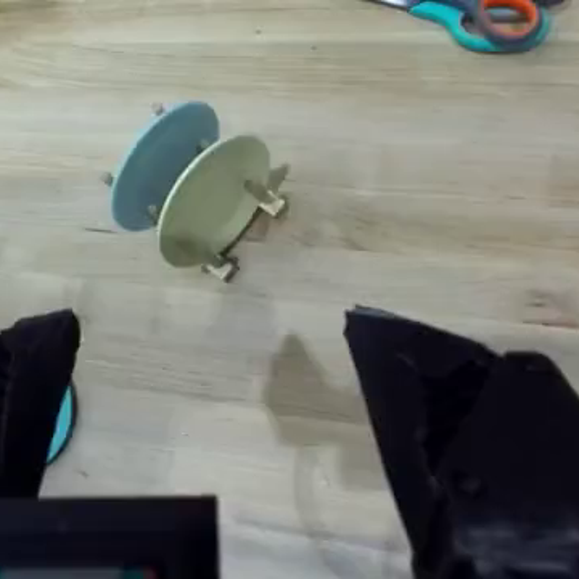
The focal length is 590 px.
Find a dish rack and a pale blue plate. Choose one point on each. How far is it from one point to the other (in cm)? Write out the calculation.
Dish rack: pixel (234, 242), depth ≈ 49.2 cm
Pale blue plate: pixel (155, 161), depth ≈ 42.1 cm
Gap across the image ≈ 8.0 cm
Depth gap = 49.2 - 42.1 = 7.1 cm
Total distance = √(gap across the image² + depth gap²) = √(8.0² + 7.1²) = 10.7 cm
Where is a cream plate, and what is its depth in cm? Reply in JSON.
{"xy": [209, 200], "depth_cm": 43.5}
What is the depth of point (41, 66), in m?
0.576
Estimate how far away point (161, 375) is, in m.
0.498
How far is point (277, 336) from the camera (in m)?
0.480
